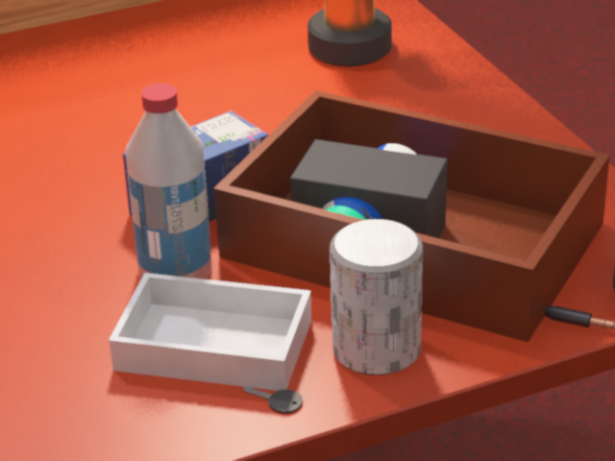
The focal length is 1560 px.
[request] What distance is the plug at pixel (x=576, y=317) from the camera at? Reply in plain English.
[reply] Looks like 1.32 metres.
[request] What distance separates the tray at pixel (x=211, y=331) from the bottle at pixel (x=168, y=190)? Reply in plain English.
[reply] About 0.13 metres apart.
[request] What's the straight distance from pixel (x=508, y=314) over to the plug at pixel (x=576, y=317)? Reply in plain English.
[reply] roughly 0.06 metres
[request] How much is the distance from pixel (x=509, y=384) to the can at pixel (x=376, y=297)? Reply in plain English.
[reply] Around 0.14 metres, point to point.
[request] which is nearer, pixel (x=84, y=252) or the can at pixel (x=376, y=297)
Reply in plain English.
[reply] Looks like the can at pixel (x=376, y=297).
